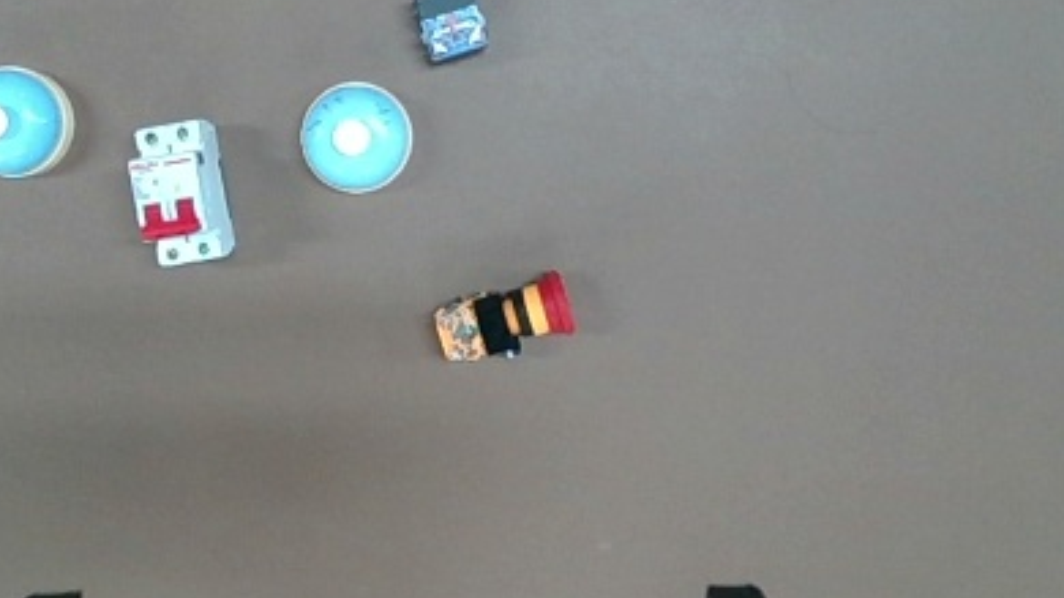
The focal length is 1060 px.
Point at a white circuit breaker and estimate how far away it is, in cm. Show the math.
Pixel: (175, 189)
Opposite edges: (167, 123), (191, 263)
Size in pixels = √((191 − 167)² + (263 − 123)²) = 142 px
Real size ≈ 7.8 cm
Distance = focal length × real size ÷ size in pixels = 1060 × 7.8 ÷ 142 = 58.2 cm
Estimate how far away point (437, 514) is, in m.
0.641
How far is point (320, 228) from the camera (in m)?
0.627
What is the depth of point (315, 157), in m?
0.593
